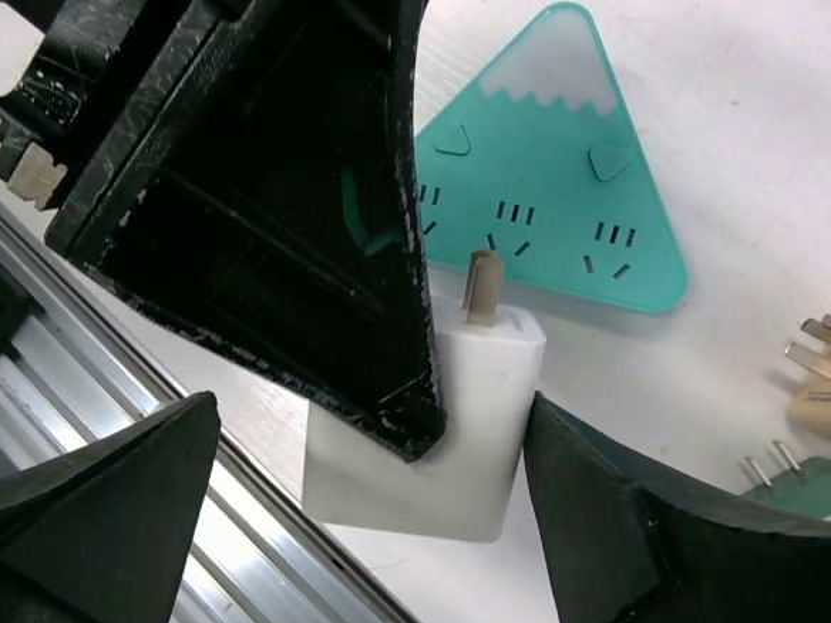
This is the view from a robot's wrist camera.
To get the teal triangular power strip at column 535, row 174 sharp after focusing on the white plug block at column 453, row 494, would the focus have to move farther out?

Yes

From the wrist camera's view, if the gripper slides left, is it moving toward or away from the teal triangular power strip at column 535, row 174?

Away from

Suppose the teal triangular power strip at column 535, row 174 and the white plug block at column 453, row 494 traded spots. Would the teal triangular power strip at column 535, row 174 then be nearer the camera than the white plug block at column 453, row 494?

Yes

